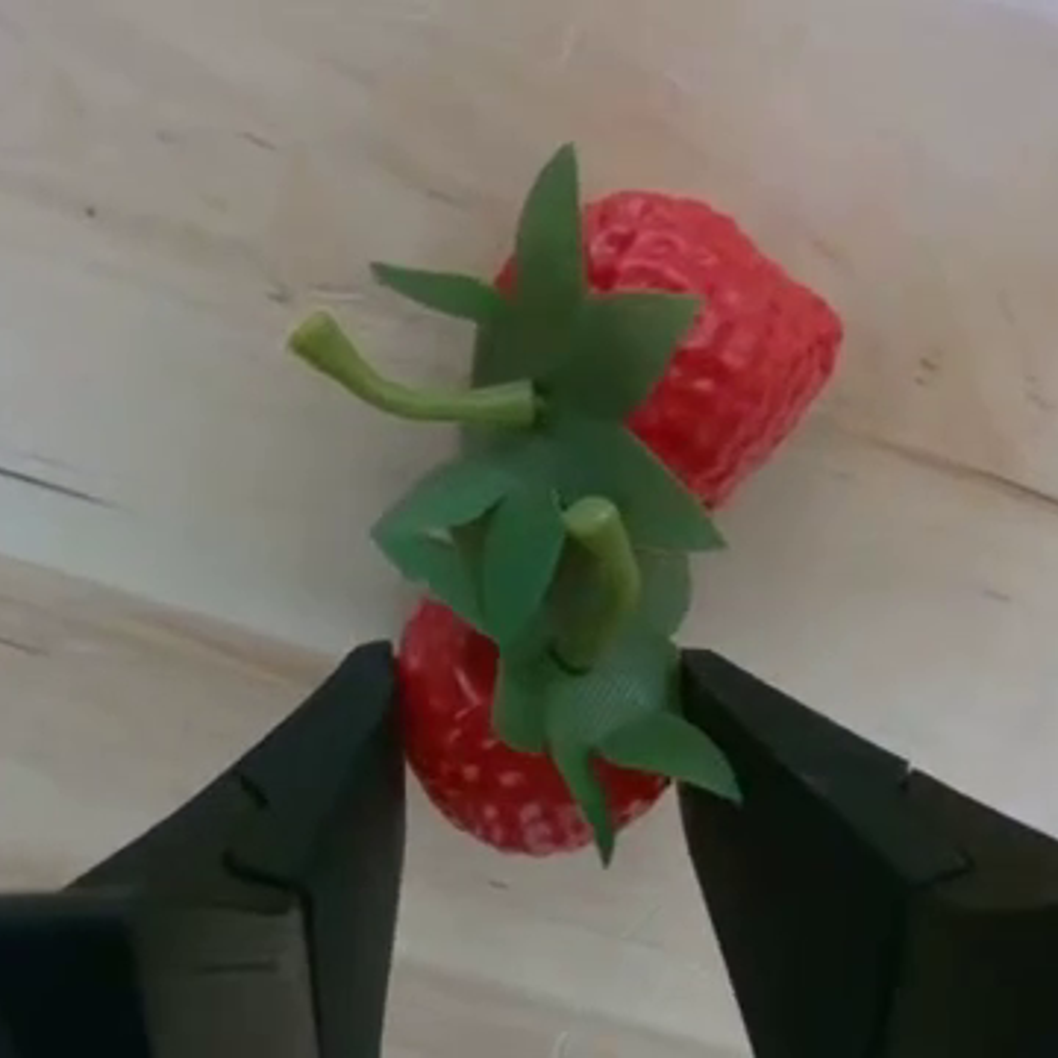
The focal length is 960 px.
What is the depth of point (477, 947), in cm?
13.7
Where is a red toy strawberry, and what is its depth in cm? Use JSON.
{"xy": [648, 333], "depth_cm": 7.8}
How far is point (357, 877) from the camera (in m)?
0.073
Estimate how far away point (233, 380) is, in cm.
11.2
